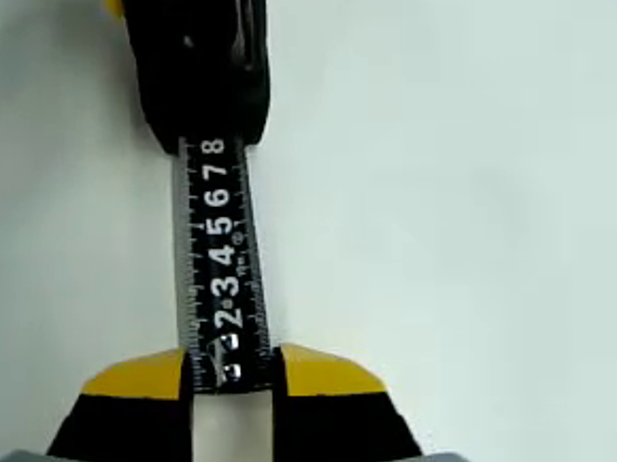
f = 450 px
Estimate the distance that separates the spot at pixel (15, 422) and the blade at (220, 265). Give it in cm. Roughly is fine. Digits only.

9

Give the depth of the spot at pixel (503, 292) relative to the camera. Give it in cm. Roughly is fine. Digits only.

16

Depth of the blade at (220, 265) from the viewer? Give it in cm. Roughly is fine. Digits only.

13

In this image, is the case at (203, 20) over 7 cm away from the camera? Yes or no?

yes

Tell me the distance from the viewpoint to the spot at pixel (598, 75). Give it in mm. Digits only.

206

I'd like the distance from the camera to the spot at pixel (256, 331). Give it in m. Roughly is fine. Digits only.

0.13

